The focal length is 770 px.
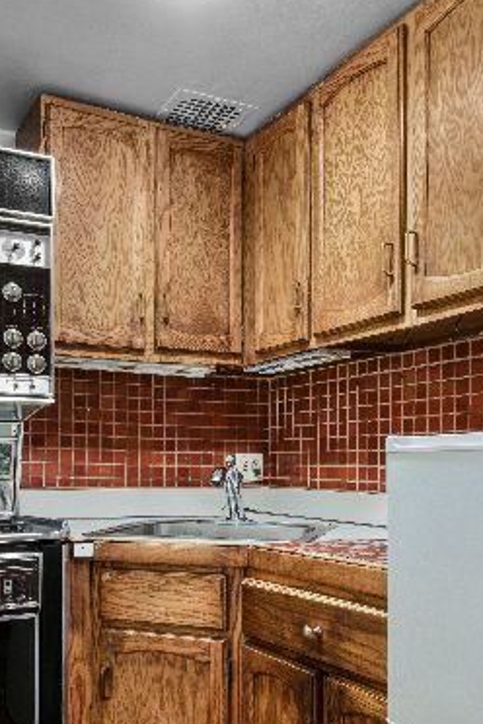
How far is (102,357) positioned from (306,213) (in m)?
0.75

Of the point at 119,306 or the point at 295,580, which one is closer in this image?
the point at 295,580

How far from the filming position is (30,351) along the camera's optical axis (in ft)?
7.14

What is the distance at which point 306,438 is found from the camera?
8.88 ft

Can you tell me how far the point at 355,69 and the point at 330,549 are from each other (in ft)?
4.27

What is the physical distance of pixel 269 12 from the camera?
6.98 feet

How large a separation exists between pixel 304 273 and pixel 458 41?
2.31 ft

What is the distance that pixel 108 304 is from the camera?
7.97 ft

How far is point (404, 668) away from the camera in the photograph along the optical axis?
1.07 metres

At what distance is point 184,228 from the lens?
2.60 meters

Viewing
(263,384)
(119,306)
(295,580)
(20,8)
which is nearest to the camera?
(295,580)

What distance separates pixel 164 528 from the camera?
2606 millimetres

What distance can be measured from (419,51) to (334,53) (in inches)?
14.1

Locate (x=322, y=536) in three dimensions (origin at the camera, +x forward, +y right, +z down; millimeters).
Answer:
(2404, 254, 553)

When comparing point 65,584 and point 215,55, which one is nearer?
point 65,584

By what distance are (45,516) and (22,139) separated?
127cm

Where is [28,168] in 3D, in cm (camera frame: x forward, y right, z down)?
(227, -61, -54)

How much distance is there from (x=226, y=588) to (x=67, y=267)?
109 cm

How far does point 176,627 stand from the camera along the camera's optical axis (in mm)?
1948

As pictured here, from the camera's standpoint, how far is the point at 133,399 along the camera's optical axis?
107 inches

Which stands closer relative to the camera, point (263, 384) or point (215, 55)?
point (215, 55)

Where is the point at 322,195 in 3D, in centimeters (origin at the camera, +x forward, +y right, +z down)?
(233, 22, -46)

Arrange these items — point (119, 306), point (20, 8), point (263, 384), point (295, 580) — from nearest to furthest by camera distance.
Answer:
1. point (295, 580)
2. point (20, 8)
3. point (119, 306)
4. point (263, 384)
